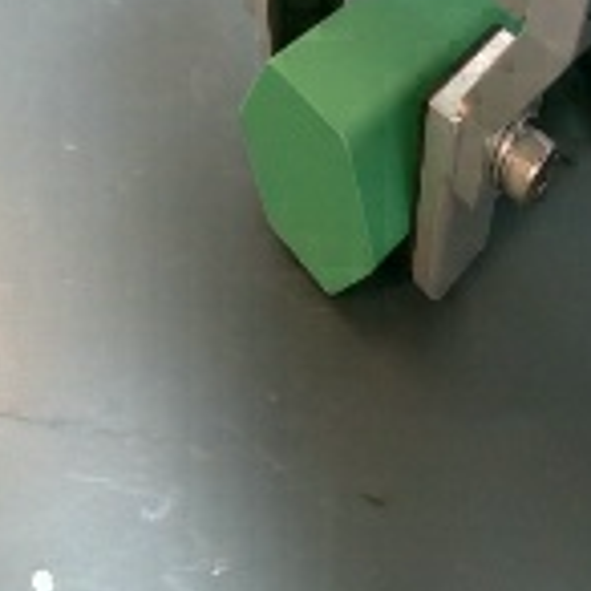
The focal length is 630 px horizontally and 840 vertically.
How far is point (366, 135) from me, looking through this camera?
12.0 centimetres or so.
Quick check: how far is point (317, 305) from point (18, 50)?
About 10.1 centimetres, straight-line.
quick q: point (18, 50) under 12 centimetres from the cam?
No.
